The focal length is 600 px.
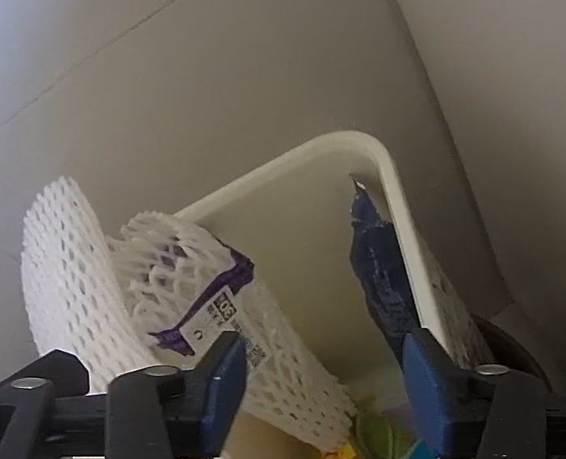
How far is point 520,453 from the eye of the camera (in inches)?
2.70

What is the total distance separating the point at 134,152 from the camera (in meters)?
0.440

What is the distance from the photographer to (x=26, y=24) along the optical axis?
34.9 cm

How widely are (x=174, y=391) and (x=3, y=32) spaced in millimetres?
336

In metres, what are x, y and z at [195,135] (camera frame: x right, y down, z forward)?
(-0.066, -0.069, 0.449)

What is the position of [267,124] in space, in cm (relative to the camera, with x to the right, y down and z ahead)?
(-1.2, -8.0, 46.2)

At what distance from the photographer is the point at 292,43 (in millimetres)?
422

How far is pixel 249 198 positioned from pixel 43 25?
17.6 centimetres

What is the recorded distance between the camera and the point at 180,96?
1.385ft

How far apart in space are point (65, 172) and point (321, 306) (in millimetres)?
215

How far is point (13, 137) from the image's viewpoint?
1.308 feet

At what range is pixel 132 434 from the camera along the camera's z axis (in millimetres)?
76

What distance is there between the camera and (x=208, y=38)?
1.309ft

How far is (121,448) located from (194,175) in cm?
40.7

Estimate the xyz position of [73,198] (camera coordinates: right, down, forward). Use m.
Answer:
(-0.129, -0.018, 0.361)

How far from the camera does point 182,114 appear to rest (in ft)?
1.418
